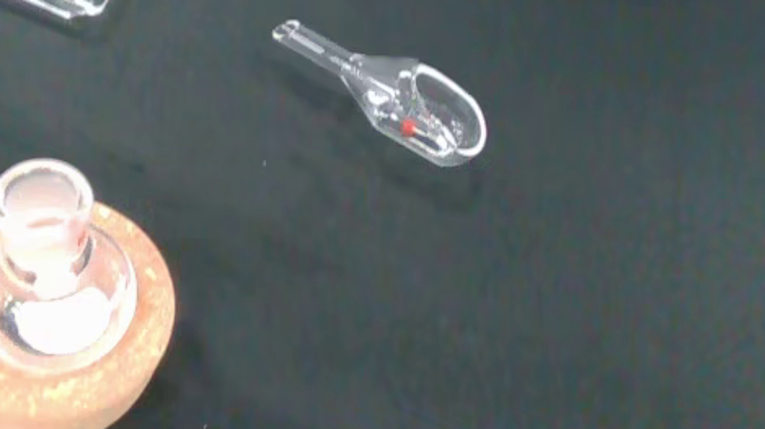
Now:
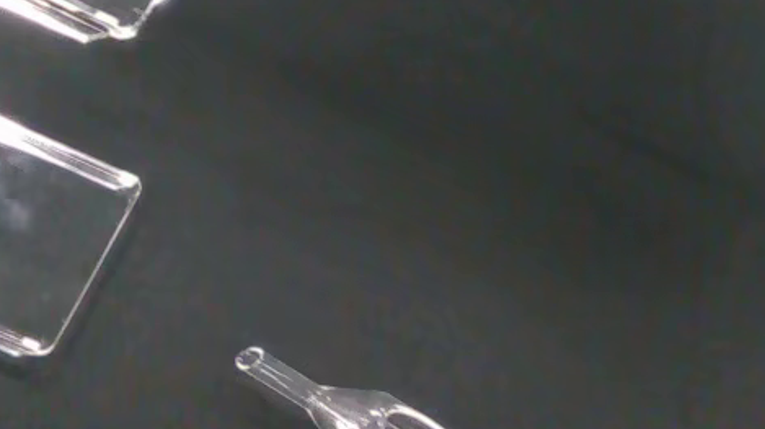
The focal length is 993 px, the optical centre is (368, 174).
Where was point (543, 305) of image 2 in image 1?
[550, 15]
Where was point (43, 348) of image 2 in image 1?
[94, 7]
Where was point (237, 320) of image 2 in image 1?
[269, 5]
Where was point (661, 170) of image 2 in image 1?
out of view
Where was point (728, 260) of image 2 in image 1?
out of view
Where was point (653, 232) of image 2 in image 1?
out of view
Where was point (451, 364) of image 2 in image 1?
[467, 56]
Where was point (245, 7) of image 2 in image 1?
out of view
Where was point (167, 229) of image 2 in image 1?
out of view
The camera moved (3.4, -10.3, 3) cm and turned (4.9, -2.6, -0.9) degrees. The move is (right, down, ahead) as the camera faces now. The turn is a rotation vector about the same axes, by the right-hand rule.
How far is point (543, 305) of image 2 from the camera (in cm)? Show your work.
In image 1: (550, 15)
Lens distortion: small
Corrected for the turn = (550, 15) rotated by (-4.9, 2.6, 0.9) degrees = (597, 103)
Disparity in y = 103 - 305 = -202 px
Pixels from centre = 103 - 174 = -71 px
Depth = (focal length * move down - pixels from centre * move ahead) / disparity = (993 * (-10.3) - (-71) * 3) / (-202) = (-10227.9 - (-213)) / (-202) = -10014.9 / (-202) = 49.6 cm
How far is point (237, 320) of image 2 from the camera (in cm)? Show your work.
In image 1: (269, 5)
Lens distortion: small
Corrected for the turn = (269, 5) rotated by (-4.9, 2.6, 0.9) degrees = (317, 91)
Disparity in y = 91 - 320 = -229 px
Pixels from centre = 91 - 174 = -83 px
Depth = (focal length * move down - pixels from centre * move ahead) / disparity = (993 * (-10.3) - (-83) * 3) / (-229) = (-10227.9 - (-249)) / (-229) = -9978.9 / (-229) = 43.6 cm
